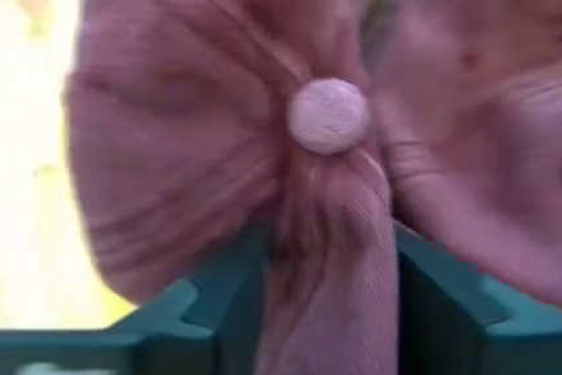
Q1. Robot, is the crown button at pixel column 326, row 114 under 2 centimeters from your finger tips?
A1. nope

